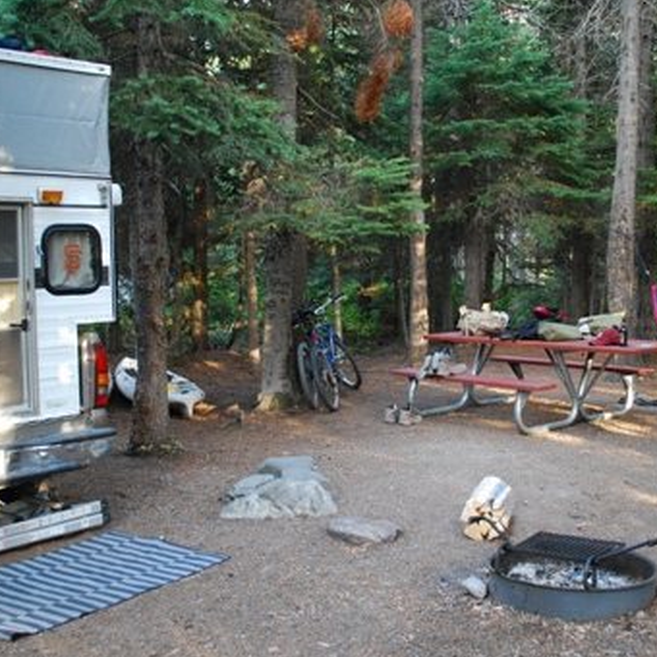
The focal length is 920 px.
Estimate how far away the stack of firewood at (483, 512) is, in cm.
522.3
